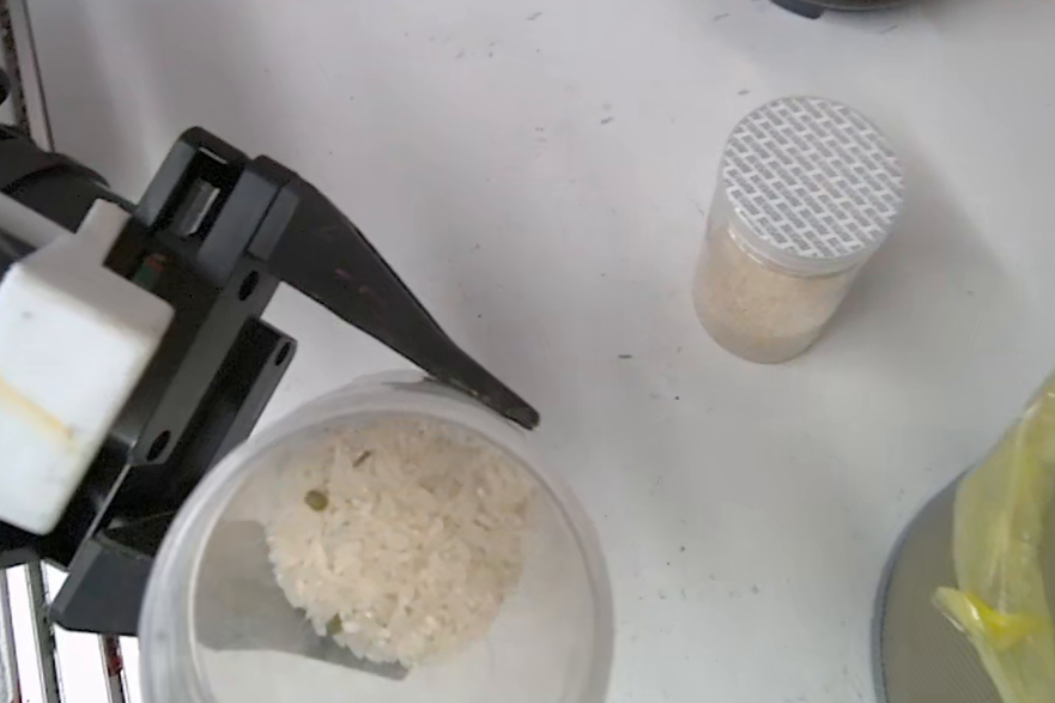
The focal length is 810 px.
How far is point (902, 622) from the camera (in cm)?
37.0
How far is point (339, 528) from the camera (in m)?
0.186
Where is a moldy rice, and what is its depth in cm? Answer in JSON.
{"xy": [396, 543], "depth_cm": 18.7}
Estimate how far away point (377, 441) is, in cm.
18.7
